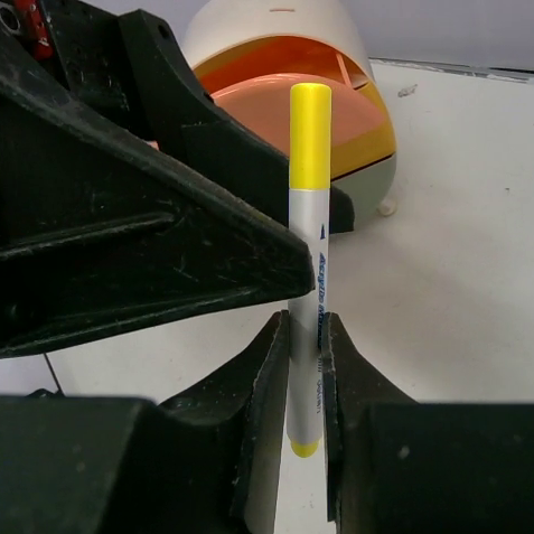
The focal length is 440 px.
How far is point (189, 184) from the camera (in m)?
0.10
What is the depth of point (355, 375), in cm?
9.2
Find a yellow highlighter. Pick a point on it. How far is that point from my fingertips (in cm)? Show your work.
Where the fingertips would meet: at (307, 324), depth ≈ 14.9 cm
Yellow highlighter: at (309, 165), depth ≈ 12.9 cm
Forward = object depth - fingertip depth = 12.9 - 14.9 = -2.0 cm
Right of the fingertips ≈ 0.1 cm
Down from the fingertips ≈ -4.9 cm
Total distance = √(forward² + right² + down²) = √((-2.0)² + 0.1² + (-4.9)²) = 5.3 cm
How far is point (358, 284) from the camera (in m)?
0.49
